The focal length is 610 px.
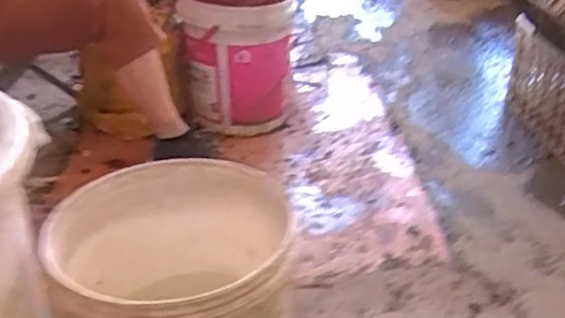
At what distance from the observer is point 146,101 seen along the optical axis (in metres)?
1.529

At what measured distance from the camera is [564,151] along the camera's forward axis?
1.633 metres

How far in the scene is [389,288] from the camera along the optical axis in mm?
1218

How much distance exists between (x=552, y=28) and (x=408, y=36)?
113.5 cm

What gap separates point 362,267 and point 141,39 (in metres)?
0.679

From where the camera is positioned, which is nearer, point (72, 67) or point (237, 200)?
point (237, 200)

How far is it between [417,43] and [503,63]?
1.331ft

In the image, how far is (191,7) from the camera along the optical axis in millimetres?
1671

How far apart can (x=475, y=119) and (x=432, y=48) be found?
620 mm

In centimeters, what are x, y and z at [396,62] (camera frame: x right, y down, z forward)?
(41.0, -34.4, 217.8)

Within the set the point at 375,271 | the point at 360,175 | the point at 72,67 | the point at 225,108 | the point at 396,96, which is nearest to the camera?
the point at 375,271

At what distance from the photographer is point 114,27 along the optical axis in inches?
55.49

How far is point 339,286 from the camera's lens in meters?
1.229

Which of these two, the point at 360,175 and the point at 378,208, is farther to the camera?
the point at 360,175

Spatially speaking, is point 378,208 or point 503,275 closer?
point 503,275

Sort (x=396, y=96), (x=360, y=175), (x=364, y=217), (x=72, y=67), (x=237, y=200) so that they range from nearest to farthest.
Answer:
(x=237, y=200) → (x=364, y=217) → (x=360, y=175) → (x=396, y=96) → (x=72, y=67)

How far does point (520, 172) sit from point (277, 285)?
42.07 inches

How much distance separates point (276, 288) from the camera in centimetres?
76.3

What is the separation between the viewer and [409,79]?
6.912ft

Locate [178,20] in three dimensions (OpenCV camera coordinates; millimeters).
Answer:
(-263, -362, 1717)

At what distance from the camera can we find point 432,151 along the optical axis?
1.712 meters

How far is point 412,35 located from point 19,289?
6.796 feet

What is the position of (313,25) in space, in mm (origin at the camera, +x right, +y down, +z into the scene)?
(145, -583, 2748)
